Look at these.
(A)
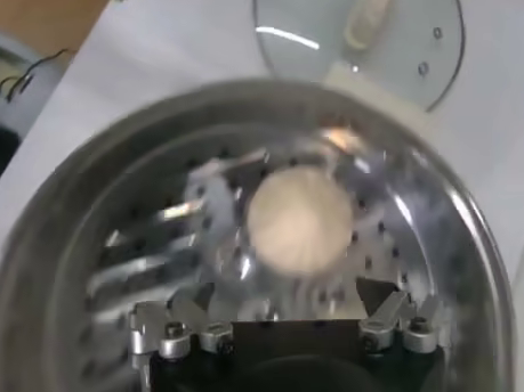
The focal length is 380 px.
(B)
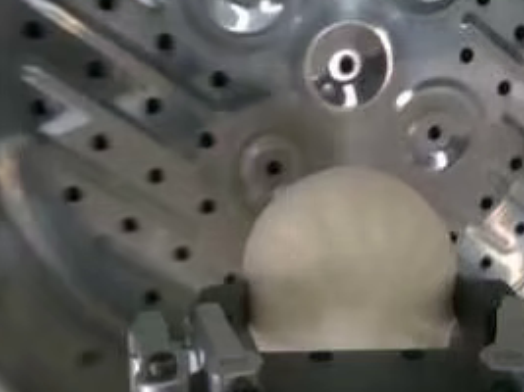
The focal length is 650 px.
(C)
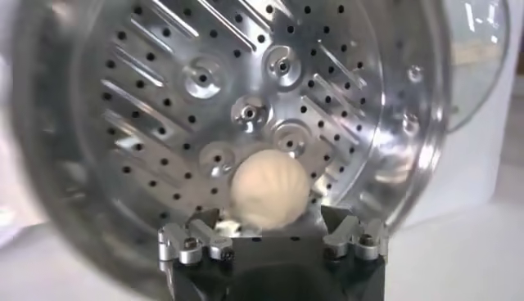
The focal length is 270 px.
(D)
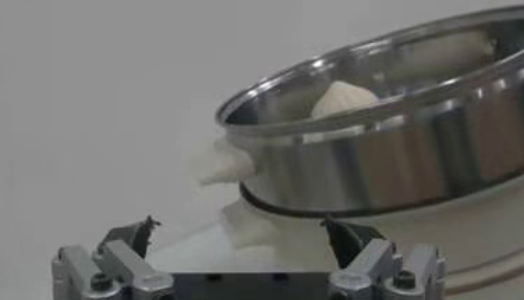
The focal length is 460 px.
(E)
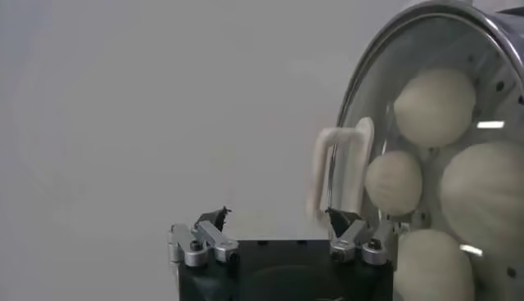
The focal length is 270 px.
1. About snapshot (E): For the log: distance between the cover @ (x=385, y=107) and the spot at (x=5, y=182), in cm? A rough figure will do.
about 66 cm
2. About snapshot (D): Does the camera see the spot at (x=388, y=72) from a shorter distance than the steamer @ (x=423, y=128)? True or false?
false
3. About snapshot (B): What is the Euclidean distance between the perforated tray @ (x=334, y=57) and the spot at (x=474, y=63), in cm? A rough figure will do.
about 6 cm
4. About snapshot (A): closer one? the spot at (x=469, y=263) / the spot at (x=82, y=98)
the spot at (x=469, y=263)
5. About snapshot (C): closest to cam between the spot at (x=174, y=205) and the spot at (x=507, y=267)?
the spot at (x=174, y=205)
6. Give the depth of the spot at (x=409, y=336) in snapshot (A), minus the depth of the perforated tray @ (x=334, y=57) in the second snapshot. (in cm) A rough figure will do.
-11 cm
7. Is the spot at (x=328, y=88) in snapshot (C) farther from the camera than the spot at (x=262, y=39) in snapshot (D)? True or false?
false
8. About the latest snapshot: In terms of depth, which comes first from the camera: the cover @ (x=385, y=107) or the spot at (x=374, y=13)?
the cover @ (x=385, y=107)
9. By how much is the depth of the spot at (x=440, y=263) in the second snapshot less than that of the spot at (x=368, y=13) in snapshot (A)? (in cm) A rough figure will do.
23 cm
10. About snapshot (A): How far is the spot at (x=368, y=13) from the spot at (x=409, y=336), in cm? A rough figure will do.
about 43 cm
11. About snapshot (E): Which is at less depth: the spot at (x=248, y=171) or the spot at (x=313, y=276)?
the spot at (x=313, y=276)
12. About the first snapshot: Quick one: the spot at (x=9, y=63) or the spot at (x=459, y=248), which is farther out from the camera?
the spot at (x=9, y=63)
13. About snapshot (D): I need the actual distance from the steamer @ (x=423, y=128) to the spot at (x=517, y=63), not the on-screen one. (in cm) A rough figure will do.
about 7 cm
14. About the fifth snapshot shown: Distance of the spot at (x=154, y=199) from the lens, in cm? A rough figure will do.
about 53 cm
